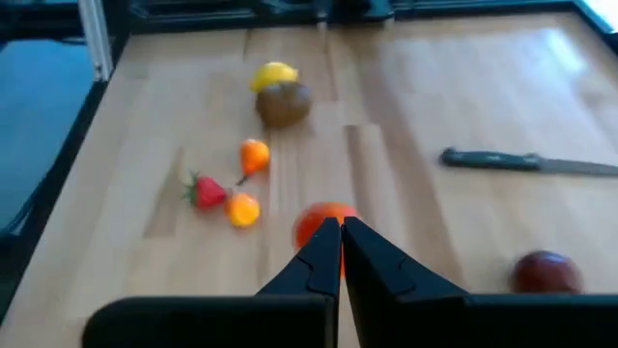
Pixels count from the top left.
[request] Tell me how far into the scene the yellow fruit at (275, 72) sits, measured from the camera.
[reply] 38.1 centimetres.
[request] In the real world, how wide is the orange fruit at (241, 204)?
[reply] 3.2 centimetres.
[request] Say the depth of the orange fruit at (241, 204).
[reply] 29.7 centimetres.
